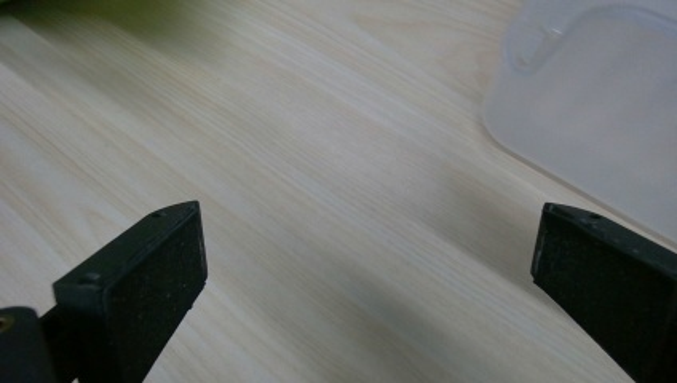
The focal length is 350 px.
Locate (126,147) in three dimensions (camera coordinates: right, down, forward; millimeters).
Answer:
(-113, -23, 185)

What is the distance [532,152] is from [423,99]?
6.0cm

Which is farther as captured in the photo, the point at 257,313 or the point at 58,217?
the point at 58,217

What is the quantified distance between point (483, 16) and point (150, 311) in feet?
0.726

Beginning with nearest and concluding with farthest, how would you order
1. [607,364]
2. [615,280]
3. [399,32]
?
[615,280] → [607,364] → [399,32]

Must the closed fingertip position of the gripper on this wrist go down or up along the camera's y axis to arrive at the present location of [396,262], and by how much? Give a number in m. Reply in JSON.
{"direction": "down", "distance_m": 0.025}

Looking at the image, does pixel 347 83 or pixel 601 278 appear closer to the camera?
pixel 601 278

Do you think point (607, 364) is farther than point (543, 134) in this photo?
No

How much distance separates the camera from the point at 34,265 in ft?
0.540

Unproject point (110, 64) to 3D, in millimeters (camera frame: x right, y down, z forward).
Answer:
(-136, -76, 206)

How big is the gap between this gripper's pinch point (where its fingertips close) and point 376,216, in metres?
0.052

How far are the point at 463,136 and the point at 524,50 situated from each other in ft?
0.215

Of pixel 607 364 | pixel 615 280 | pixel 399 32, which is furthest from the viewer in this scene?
pixel 399 32

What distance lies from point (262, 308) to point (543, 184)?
142mm

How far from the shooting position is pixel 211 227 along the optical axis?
0.166 meters

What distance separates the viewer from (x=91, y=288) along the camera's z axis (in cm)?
5.5

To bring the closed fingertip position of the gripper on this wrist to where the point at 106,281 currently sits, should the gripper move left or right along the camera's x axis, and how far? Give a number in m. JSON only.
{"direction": "left", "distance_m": 0.047}

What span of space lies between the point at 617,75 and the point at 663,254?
0.500ft

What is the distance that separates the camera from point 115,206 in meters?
0.173

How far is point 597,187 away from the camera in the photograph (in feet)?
0.532

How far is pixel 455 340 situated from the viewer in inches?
5.63

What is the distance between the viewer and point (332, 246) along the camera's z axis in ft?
0.524

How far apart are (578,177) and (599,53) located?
7.1 centimetres

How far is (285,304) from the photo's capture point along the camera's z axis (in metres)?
0.152

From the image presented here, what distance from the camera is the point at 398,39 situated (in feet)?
0.656

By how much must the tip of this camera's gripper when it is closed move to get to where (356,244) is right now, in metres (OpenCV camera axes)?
(0.000, 0.018, 0.047)

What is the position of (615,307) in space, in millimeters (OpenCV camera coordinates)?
(56, 23, 70)
